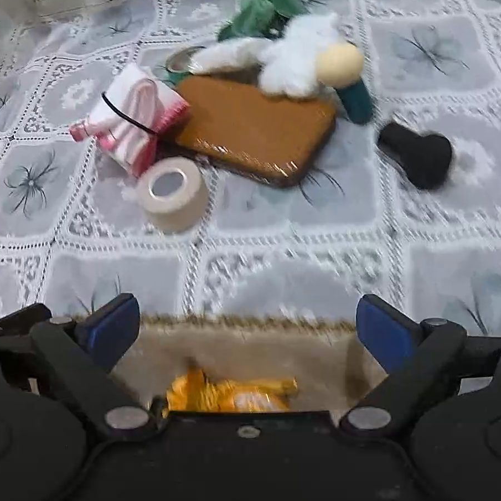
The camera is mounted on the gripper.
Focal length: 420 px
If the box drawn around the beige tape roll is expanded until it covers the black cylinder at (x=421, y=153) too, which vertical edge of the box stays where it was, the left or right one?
Left

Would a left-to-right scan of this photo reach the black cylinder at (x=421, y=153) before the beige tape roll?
No

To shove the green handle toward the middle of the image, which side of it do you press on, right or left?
Right

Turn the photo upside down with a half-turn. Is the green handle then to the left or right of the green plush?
Left

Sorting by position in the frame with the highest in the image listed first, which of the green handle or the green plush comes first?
The green plush

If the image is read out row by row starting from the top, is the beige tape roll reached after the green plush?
Yes

